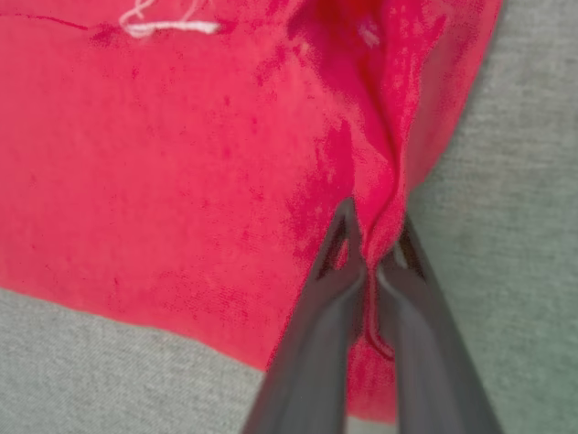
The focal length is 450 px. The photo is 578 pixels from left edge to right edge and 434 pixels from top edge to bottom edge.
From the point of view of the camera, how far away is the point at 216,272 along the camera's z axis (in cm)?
12.6

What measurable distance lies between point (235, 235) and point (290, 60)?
0.153 feet

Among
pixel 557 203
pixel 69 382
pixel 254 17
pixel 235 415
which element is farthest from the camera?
pixel 69 382

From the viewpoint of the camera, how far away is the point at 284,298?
0.379 ft

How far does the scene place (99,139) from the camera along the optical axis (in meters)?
0.137

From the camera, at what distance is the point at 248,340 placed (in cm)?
12.5

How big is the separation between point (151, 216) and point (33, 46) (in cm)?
6.5

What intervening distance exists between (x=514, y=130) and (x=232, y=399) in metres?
0.105

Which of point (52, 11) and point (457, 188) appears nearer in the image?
point (457, 188)

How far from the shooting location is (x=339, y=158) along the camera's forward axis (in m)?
0.103

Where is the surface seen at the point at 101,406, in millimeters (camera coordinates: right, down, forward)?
(-61, 62, 162)

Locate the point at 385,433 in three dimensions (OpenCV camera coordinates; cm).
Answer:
(2.4, 5.4, 11.4)

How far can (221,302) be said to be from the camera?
0.127 meters

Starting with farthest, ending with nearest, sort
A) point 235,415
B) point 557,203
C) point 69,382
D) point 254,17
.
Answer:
point 69,382 > point 235,415 > point 254,17 > point 557,203

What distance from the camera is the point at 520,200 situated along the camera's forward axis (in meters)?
0.088

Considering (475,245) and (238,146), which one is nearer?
(475,245)

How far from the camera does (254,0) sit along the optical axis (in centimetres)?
10.7

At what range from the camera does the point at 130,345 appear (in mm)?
148

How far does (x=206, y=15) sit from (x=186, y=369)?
0.098m

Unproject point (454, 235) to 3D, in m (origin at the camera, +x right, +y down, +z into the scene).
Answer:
(0.037, 0.004, 0.096)

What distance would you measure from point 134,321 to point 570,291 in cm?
11.9

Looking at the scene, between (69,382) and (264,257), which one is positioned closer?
(264,257)

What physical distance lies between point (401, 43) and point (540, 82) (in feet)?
0.098
